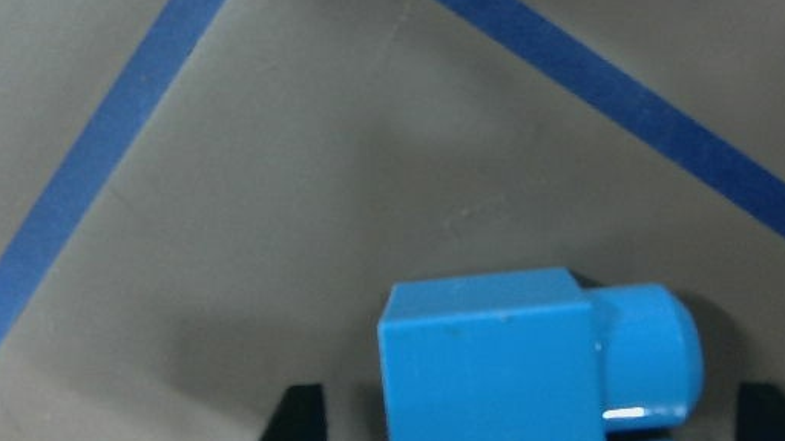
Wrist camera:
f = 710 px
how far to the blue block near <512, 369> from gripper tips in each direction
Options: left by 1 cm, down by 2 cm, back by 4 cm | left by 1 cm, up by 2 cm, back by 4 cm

left by 1 cm, up by 2 cm, back by 4 cm

